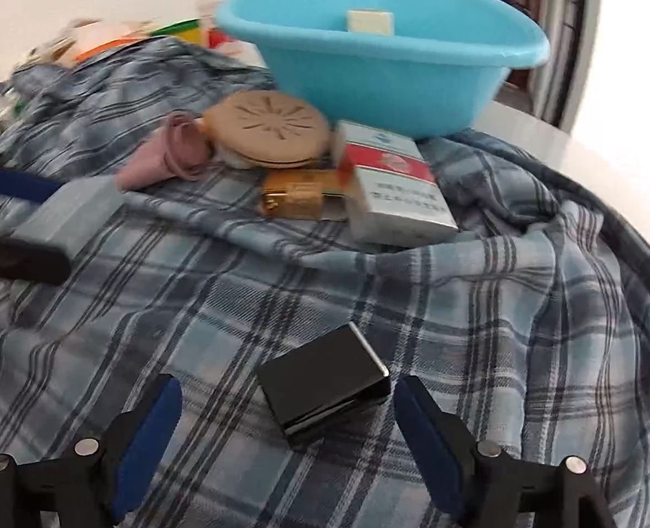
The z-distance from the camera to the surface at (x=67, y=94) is 0.309 m.
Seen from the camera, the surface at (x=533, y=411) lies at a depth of 0.122 m.
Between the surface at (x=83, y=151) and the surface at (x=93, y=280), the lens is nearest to the surface at (x=93, y=280).
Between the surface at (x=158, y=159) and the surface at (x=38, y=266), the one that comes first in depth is the surface at (x=38, y=266).
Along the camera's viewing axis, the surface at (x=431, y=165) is 0.233 m out.
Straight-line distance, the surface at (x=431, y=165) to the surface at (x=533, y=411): 0.177 m.
